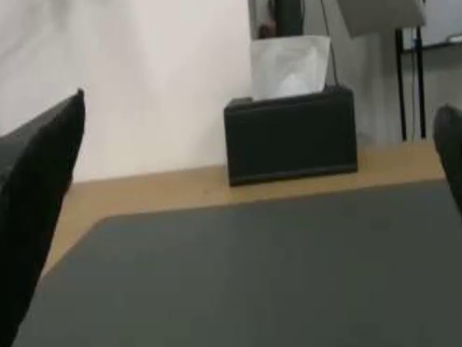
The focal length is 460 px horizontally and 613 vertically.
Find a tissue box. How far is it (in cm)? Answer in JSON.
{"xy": [297, 137], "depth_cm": 70.2}
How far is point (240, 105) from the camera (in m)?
0.720
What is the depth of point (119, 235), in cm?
58.8
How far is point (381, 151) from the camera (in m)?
0.786
